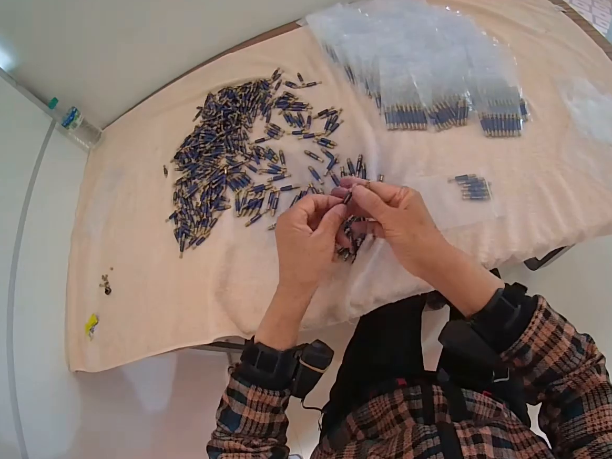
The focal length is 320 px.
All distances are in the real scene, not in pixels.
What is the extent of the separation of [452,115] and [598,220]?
267 millimetres

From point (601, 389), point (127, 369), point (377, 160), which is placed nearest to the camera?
point (601, 389)

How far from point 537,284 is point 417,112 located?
82.3 centimetres

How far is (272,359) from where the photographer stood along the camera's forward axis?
12.70 inches

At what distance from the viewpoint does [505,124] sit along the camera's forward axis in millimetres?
400

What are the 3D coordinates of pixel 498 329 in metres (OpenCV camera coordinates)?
(0.191, 0.098, 0.271)

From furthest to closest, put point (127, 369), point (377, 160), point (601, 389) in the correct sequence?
point (127, 369), point (377, 160), point (601, 389)

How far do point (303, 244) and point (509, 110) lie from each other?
0.378 meters

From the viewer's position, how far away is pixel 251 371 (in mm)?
319

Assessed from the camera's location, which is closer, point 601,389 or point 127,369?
point 601,389

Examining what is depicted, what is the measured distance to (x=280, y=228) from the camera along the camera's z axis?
13.44 inches

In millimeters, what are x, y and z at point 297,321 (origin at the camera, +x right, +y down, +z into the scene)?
(-10, 95, 325)

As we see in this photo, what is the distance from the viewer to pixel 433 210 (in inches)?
15.70

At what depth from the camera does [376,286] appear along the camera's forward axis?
1.285 feet

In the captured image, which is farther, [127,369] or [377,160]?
[127,369]

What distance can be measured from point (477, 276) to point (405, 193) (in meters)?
0.118

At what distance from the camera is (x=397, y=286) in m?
0.389

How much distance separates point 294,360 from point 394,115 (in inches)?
14.78

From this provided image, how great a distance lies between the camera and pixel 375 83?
19.14 inches

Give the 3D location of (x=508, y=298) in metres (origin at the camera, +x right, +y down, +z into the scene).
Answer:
(0.200, 0.065, 0.270)

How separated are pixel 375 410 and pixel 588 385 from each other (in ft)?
0.978

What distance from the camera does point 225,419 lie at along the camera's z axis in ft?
1.041
